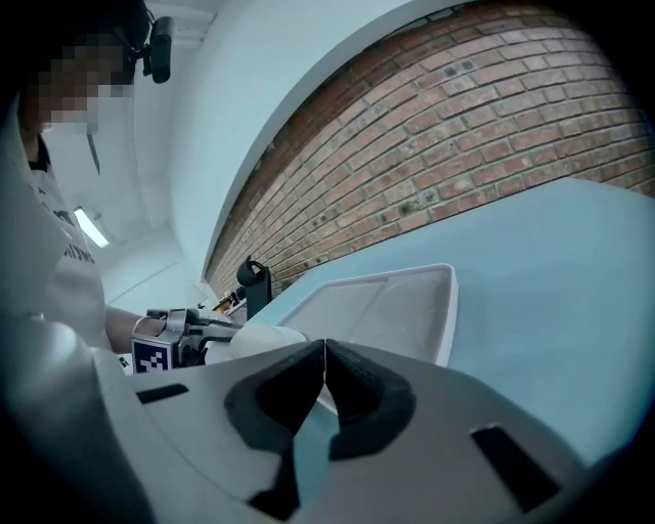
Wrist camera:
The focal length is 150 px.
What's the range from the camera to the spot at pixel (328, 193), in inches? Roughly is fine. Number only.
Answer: 26
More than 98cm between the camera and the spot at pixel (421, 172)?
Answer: No
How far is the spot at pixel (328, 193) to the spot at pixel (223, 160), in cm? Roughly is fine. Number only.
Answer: 67
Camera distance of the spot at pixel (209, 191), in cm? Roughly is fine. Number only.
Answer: 94
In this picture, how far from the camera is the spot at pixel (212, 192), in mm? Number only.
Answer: 921
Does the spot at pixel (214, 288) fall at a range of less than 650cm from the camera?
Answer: Yes
